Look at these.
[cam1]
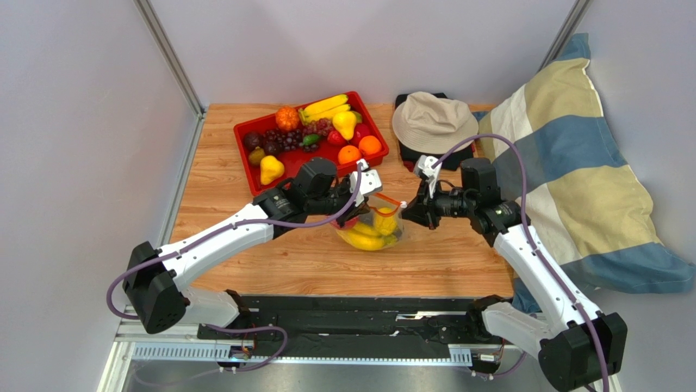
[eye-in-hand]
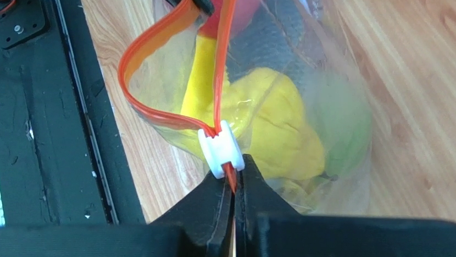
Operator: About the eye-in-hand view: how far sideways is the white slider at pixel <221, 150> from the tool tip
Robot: Left: 0.4 cm.
